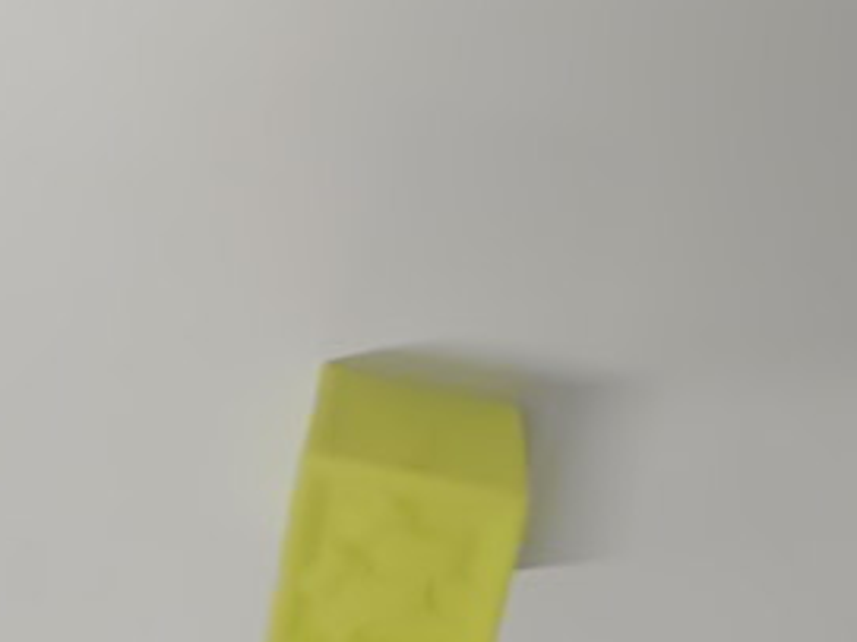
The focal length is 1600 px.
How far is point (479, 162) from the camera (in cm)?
40.8
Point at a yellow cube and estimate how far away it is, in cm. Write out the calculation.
Pixel: (406, 532)
Edge pixels: (289, 506), (515, 552)
Apparent size = √((515 - 289)² + (552 - 506)²) = 231 px
Real size ≈ 5.6 cm
Depth = focal length × real size / apparent size = 1600 × 5.6 / 231 = 38.8 cm
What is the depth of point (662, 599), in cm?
44.0
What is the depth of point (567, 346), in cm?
42.1
